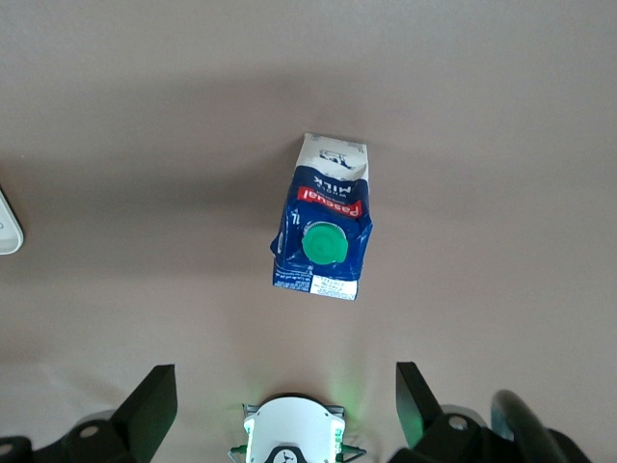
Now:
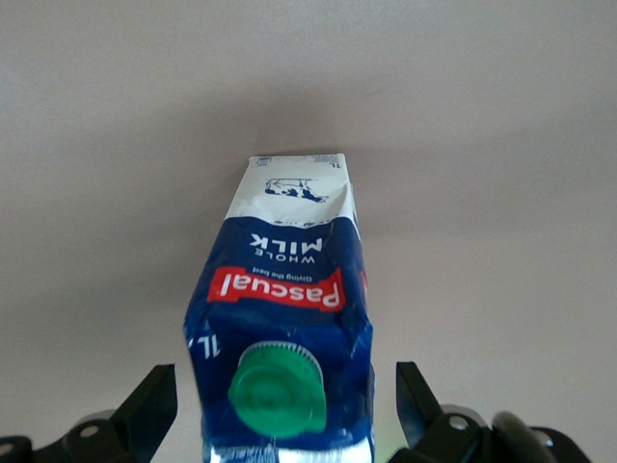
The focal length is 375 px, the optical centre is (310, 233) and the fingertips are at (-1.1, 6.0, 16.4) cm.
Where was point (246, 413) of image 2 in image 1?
[308, 251]
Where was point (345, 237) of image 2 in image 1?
[364, 188]
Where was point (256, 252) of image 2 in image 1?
[317, 185]
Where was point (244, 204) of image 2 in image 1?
[308, 160]
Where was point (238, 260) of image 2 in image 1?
[309, 186]
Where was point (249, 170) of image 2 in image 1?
[306, 141]
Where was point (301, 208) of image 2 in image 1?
[339, 170]
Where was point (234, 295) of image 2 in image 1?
[310, 199]
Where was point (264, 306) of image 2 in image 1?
[323, 207]
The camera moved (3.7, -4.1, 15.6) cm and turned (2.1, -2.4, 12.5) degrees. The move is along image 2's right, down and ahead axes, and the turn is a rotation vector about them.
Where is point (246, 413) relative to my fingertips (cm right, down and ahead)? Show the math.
Match in image 1: (308, 251)
Lens distortion: small
Without the rotation = (308, 251) rotated by (-2.1, 2.4, -12.5) degrees = (329, 263)
Disparity in y = 263 - 413 = -150 px
Pixels from centre = 263 - 233 = 30 px
Depth = (focal length × move down - pixels from centre × move ahead) / disparity = (375 × (-4.1) - 30 × 15.6) / (-150) = (-1537.5 - 468) / (-150) = -2005.5 / (-150) = 13.4 cm
Right of the camera = (x - centre x) × depth / focal length = (246 - 310) × 13.4 / 375 = -2.3 cm
Down from the camera = (y - centre y) × depth / focal length = (413 - 233) × 13.4 / 375 = 6.4 cm
From the fingertips = (right, down, depth) - fingertips = (-2.3, 6.4, 13.4) - (-1.1, 6.0, 16.4) = (-1.2, 0.4, -3.0) cm
Between the fingers? maybe
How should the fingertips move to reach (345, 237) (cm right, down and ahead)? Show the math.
Match in image 1: (364, 188)
Lens distortion: small
Without the rotation = (364, 188) rotated by (-2.1, 2.4, -12.5) degrees = (370, 189)
Disparity in y = 189 - 237 = -48 px
Pixels from centre = 189 - 233 = -44 px
Depth = (focal length × move down - pixels from centre × move ahead) / disparity = (375 × (-4.1) - (-44) × 15.6) / (-48) = (-1537.5 - (-686.4)) / (-48) = -851.1 / (-48) = 17.7 cm
Right of the camera = (x - centre x) × depth / focal length = (345 - 310) × 17.7 / 375 = 1.7 cm
Down from the camera = (y - centre y) × depth / focal length = (237 - 233) × 17.7 / 375 = 0.2 cm
From the fingertips = (right, down, depth) - fingertips = (1.7, 0.2, 17.7) - (-1.1, 6.0, 16.4) = (2.8, -5.8, 1.3) cm
Between the fingers? no
